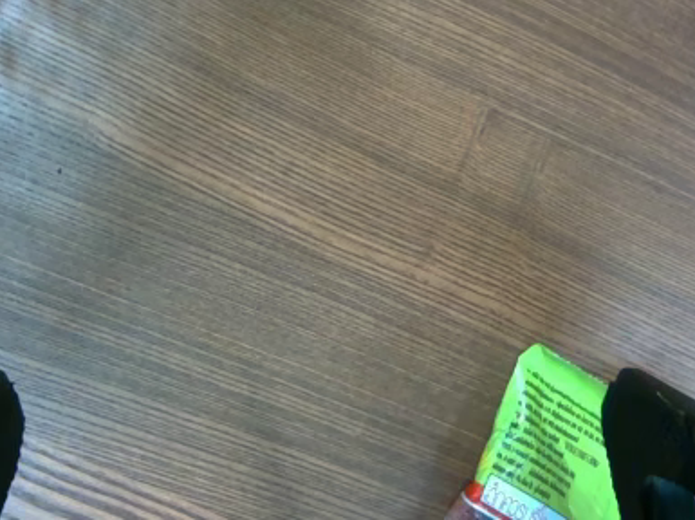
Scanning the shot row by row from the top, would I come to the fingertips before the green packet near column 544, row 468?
yes

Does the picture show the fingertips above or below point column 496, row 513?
above

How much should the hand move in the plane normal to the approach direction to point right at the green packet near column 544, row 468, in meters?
right 0.099 m, down 0.146 m

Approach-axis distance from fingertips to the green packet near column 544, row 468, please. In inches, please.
4.2 in

